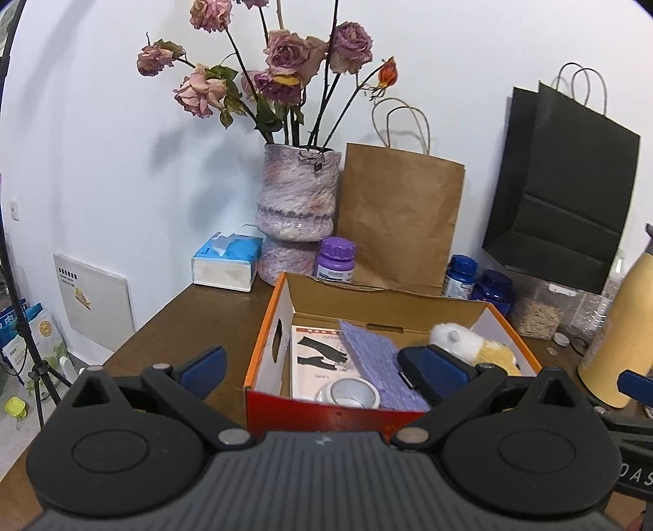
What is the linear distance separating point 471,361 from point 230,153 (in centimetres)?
55.0

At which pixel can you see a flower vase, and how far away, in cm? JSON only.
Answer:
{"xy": [298, 204], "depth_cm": 44.3}

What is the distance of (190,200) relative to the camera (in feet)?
1.999

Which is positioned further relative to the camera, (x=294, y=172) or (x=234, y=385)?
(x=294, y=172)

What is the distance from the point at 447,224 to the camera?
0.473 m

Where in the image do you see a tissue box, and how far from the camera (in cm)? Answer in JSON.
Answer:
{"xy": [226, 263], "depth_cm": 46.6}

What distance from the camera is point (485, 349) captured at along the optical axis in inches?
12.24

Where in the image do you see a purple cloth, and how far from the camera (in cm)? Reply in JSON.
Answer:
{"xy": [369, 353], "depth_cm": 34.4}

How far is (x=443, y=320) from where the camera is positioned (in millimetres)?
444

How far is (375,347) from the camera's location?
0.369 meters

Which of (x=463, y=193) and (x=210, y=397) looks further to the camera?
(x=463, y=193)

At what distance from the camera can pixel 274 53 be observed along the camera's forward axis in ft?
0.932

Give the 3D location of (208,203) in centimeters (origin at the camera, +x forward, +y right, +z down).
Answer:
(60.5, -24.8, -14.7)

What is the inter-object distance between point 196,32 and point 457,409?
73.6cm

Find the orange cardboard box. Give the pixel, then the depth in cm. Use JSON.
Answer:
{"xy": [265, 332], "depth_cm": 28.7}

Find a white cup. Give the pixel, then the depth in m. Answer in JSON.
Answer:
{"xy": [352, 394], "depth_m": 0.267}

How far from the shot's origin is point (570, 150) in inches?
13.68

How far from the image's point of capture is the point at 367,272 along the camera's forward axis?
52.5 centimetres

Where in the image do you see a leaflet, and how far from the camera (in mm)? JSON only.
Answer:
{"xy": [316, 355], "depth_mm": 336}

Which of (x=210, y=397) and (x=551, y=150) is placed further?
(x=551, y=150)

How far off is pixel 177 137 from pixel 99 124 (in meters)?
0.288

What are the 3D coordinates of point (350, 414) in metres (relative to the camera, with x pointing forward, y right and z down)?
(0.220, 0.020, 0.111)
